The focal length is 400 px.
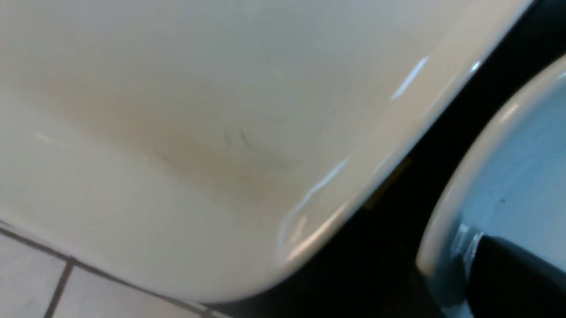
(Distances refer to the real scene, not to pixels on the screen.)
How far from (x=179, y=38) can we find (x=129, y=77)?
0.016m

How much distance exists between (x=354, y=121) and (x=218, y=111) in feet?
0.118

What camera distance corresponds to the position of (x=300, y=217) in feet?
0.342

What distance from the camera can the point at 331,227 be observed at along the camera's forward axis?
9.9 centimetres

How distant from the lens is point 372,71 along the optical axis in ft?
0.334

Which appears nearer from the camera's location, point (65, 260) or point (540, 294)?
point (540, 294)

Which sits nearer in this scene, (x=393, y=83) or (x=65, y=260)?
(x=393, y=83)

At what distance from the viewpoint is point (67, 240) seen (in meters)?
0.102

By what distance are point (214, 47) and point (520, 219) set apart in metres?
0.102

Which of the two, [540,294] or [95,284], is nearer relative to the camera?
[540,294]

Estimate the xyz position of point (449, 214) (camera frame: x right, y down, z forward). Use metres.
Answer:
(0.039, 0.012, 0.099)

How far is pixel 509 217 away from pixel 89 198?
0.120 m

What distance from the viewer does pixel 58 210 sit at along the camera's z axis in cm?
10.2

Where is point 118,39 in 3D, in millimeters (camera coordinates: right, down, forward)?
(-43, -32, 101)

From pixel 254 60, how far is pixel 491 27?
0.056 metres

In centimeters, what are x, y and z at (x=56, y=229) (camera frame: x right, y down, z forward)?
(-5.9, 1.6, 10.1)

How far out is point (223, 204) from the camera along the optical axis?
4.22 inches

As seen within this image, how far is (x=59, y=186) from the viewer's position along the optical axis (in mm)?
104

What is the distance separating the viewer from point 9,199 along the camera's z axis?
101 millimetres

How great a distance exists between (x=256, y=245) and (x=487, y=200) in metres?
0.067

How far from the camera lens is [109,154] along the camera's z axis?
0.349 feet
